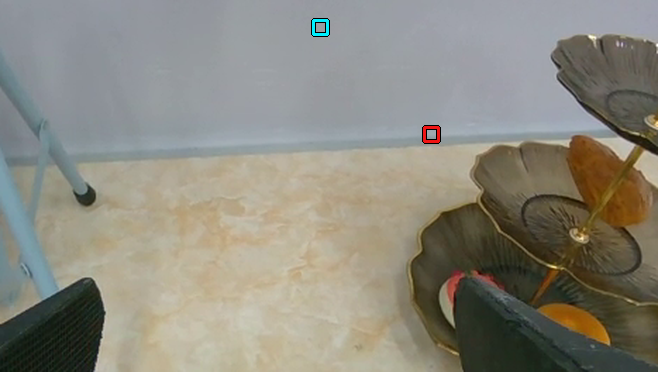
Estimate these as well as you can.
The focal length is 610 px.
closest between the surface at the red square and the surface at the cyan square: The surface at the cyan square
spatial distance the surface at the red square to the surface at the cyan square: 22.7 centimetres
